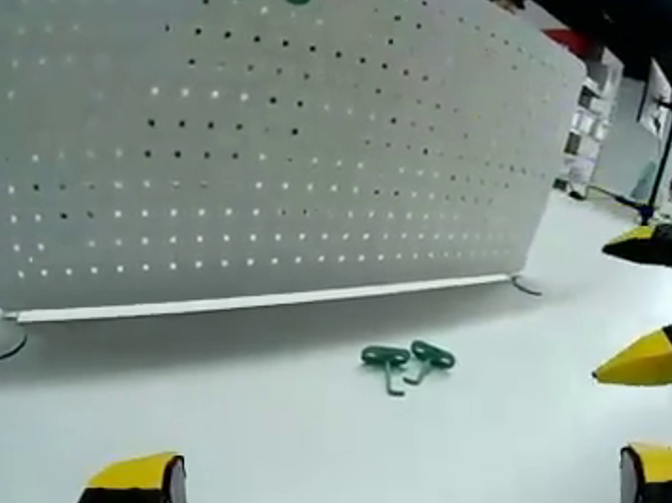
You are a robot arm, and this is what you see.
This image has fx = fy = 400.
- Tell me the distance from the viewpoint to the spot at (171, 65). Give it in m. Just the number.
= 0.281
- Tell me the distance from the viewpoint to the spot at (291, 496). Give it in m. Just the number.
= 0.216
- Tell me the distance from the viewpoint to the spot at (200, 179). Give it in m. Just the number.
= 0.335
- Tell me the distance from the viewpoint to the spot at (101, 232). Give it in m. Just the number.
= 0.311
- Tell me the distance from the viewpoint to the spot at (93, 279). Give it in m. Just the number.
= 0.324
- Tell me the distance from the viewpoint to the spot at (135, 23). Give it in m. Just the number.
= 0.251
